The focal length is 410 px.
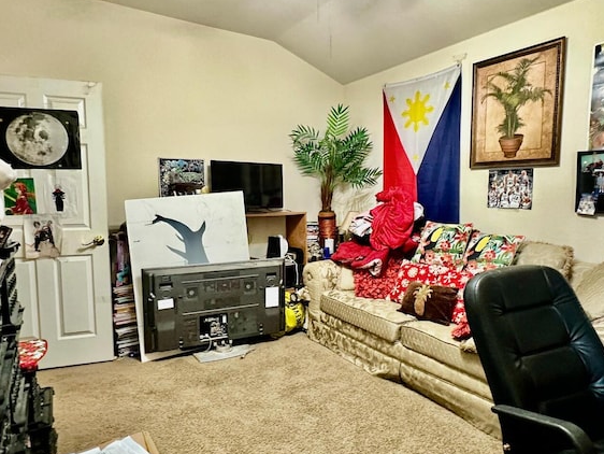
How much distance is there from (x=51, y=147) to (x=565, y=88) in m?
3.47

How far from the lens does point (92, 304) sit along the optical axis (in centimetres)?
314

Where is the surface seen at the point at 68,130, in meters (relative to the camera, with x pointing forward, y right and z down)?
(2.98, -1.67, -0.69)

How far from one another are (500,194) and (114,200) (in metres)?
3.05

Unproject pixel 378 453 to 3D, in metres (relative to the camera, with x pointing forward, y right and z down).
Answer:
(1.95, 0.36, 1.07)

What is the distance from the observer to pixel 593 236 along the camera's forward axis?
8.13ft

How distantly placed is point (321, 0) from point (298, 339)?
108 inches

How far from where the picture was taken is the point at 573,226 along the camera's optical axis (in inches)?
102

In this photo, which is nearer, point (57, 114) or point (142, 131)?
point (57, 114)

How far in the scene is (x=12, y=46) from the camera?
305 cm

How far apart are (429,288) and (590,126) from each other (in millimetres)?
1368

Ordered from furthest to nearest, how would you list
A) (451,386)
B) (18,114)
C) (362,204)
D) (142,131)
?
1. (362,204)
2. (142,131)
3. (18,114)
4. (451,386)

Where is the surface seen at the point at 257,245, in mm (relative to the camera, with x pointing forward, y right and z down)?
(4090, -440, 186)

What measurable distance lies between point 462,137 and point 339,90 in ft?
5.54

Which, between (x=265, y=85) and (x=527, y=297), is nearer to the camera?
(x=527, y=297)

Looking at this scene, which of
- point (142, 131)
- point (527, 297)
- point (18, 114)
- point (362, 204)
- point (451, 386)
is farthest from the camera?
point (362, 204)

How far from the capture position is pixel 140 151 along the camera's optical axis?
11.6 feet

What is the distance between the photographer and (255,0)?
3233mm

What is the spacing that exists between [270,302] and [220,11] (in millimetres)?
2442

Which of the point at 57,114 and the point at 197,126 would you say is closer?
the point at 57,114

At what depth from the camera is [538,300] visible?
1457 mm

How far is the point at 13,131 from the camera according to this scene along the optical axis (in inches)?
112

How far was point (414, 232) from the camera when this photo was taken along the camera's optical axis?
11.4 feet
